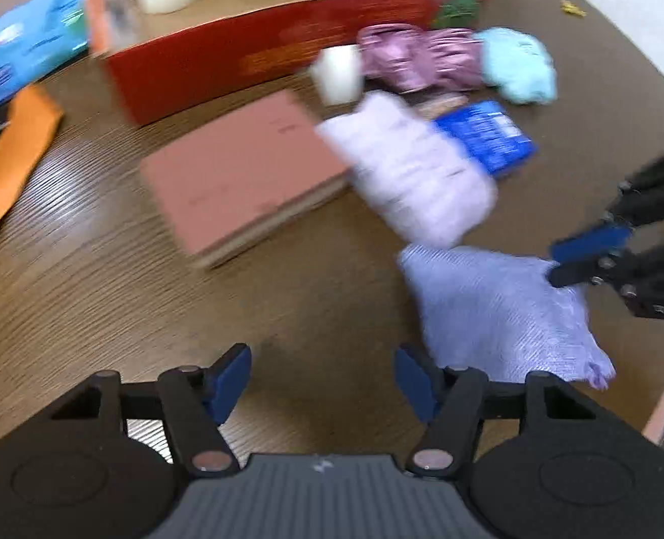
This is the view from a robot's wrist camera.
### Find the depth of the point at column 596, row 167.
From the viewpoint of this photo, the point at column 596, row 167 is 10.9 inches away.

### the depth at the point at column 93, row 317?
Looking through the camera, the point at column 93, row 317 is about 7.1 inches away.

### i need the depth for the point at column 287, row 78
The point at column 287, row 78 has a depth from the camera of 10.1 inches.

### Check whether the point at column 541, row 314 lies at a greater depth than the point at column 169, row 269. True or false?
False.

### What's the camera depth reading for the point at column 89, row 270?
The scene depth at the point at column 89, row 270 is 7.4 inches.

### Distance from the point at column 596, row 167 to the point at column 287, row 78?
distance from the point at column 287, row 78 to the point at column 596, row 167 is roughly 11.2 inches

